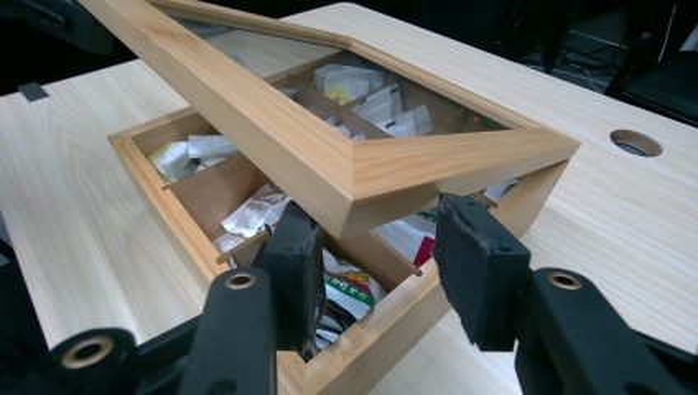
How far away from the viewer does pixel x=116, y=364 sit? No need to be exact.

~0.05 m.

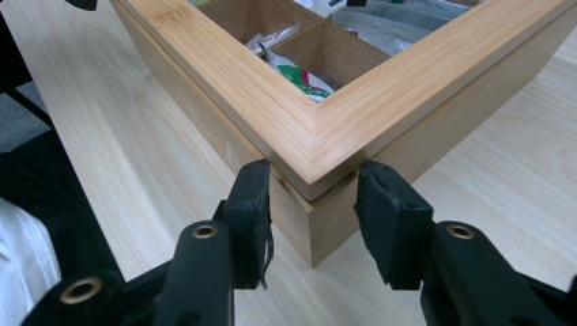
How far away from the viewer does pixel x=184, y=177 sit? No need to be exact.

~0.20 m.

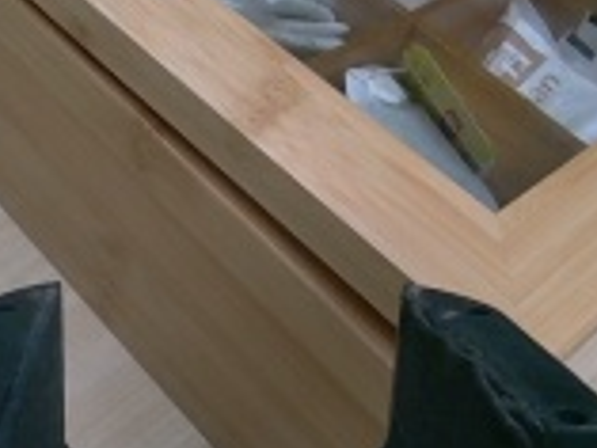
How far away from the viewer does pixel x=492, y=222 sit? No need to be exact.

~0.15 m.

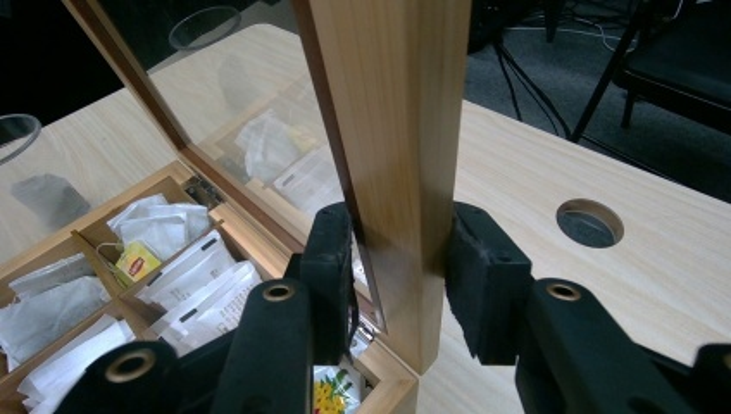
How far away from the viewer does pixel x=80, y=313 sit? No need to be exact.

~0.22 m.

